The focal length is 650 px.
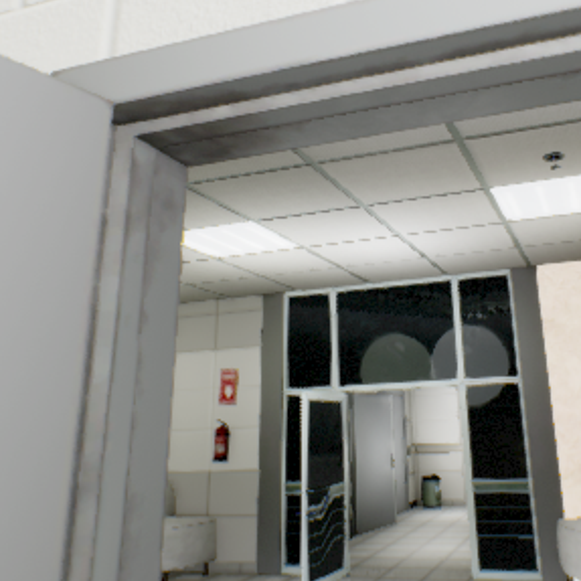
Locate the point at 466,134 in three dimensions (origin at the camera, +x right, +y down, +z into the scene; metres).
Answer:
(1.09, -0.96, 3.78)

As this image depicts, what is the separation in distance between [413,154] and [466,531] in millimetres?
7748

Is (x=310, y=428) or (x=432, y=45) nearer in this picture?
(x=432, y=45)

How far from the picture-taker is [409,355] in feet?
26.1

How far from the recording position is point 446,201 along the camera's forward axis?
5051 mm

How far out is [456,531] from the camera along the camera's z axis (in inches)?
402

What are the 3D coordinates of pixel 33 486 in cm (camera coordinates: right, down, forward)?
(-27, 20, 80)

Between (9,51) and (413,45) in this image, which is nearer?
(413,45)

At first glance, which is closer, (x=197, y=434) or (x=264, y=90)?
(x=264, y=90)

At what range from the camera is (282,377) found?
8632 millimetres

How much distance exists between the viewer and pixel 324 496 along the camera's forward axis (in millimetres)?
7657

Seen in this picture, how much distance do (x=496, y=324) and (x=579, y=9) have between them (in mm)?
7218

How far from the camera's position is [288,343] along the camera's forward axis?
28.6 feet

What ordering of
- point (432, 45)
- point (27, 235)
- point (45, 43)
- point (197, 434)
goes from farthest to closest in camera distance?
point (197, 434), point (45, 43), point (27, 235), point (432, 45)

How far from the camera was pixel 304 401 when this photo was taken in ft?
24.4

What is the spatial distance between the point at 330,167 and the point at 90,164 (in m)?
3.58

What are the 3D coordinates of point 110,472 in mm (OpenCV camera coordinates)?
(-225, 228, 941)

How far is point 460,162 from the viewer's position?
4.24 meters

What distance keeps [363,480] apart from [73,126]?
10303 mm

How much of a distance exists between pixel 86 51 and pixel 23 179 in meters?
0.34

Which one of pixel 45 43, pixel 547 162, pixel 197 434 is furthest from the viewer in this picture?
pixel 197 434

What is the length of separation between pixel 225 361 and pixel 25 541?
8.30 metres

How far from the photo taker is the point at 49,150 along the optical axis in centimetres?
85
